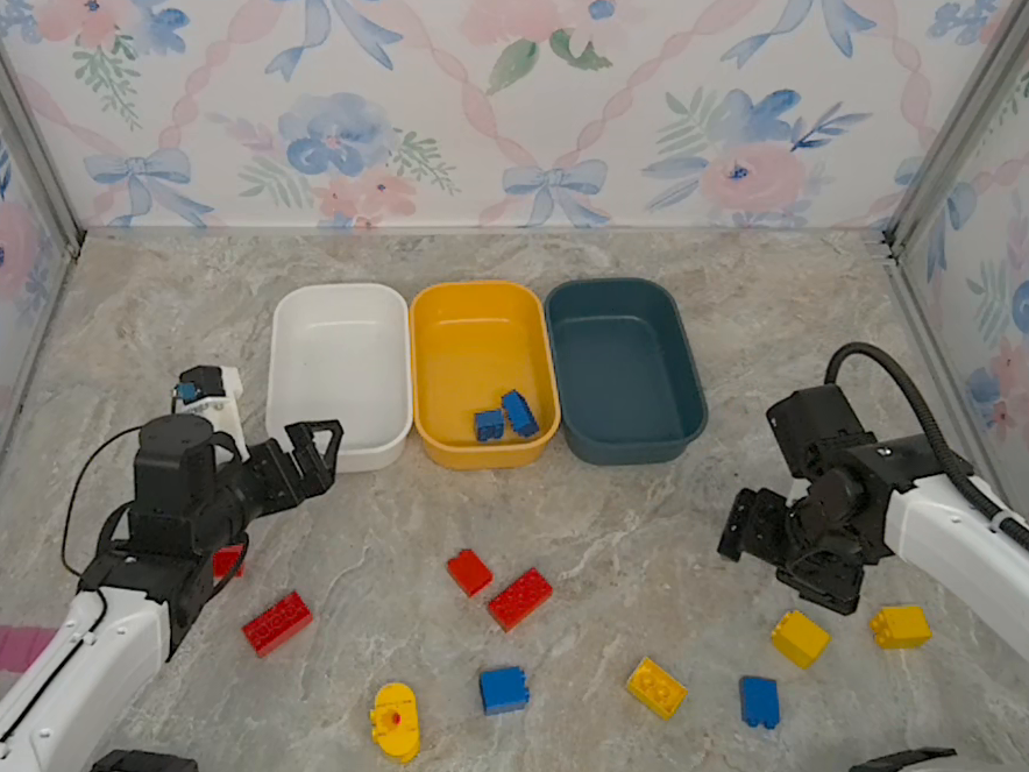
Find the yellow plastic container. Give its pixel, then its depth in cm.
(483, 377), 106.0 cm
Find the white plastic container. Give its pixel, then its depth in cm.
(324, 338), 114.2 cm
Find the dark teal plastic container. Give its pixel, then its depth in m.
(630, 383), 1.066 m
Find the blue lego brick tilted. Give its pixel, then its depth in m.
(522, 419), 1.002 m
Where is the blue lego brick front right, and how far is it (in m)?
(759, 694), 0.842 m
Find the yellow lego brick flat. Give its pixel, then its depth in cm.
(660, 692), 83.2 cm
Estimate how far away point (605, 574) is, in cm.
92.0
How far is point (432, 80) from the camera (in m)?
1.080
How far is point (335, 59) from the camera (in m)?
1.058
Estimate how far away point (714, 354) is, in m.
1.107
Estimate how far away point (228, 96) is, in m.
1.099
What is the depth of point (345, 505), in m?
0.970
